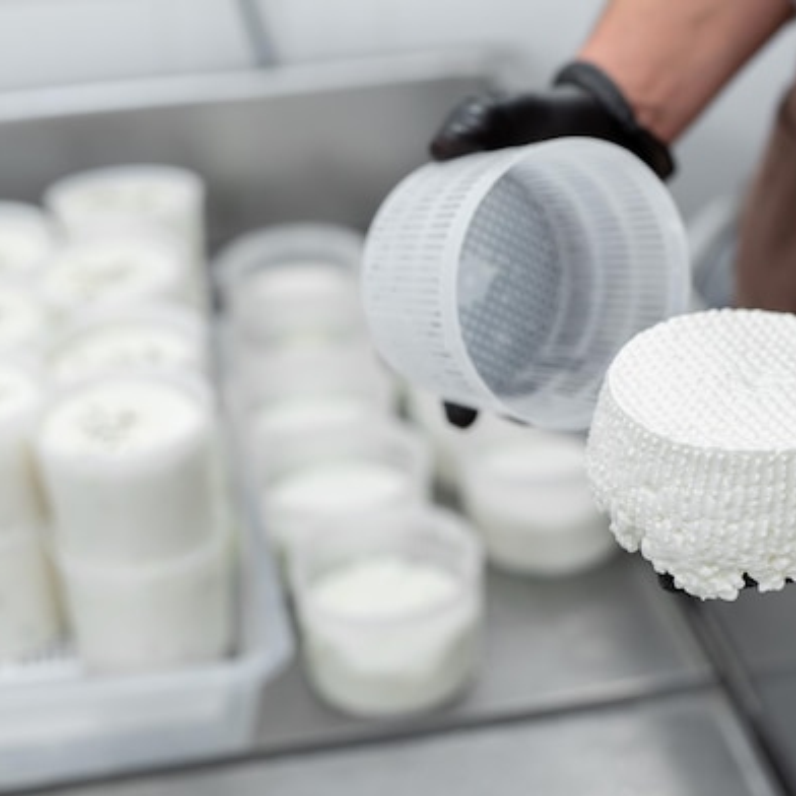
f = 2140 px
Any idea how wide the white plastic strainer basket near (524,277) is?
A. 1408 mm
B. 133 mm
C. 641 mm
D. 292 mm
B.

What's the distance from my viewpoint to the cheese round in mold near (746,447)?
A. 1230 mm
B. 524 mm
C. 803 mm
C.

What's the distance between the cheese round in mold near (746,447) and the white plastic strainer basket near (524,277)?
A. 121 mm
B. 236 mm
B.

